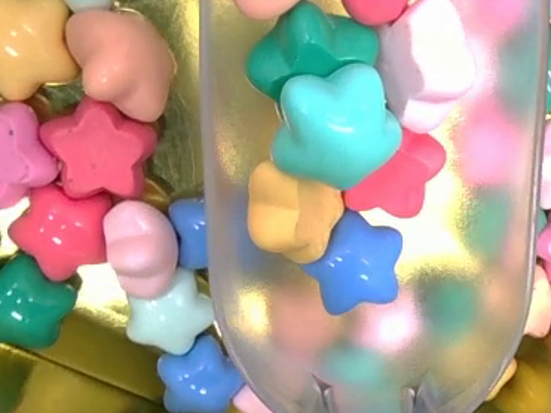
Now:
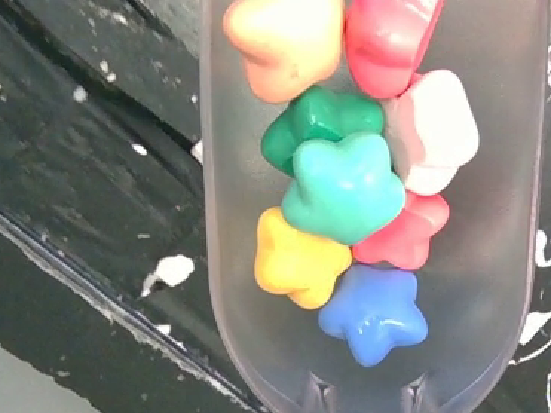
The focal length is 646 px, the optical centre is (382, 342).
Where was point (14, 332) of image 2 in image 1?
out of view
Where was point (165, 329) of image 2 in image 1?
out of view
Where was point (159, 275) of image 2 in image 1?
out of view
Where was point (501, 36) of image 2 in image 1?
out of view
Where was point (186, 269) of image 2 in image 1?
out of view
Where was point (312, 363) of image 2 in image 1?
moved
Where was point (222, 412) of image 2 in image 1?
out of view
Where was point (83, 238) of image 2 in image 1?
out of view
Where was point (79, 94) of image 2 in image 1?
out of view
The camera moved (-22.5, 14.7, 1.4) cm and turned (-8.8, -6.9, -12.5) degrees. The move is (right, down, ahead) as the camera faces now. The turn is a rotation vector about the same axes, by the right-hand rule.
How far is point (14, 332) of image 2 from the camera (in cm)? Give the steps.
Same point in image 1: out of view, so can't triangulate
Depth by eye ≈ 28.2 cm
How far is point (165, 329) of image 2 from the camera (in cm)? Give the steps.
Same point in image 1: out of view, so can't triangulate
Depth by eye ≈ 29.0 cm
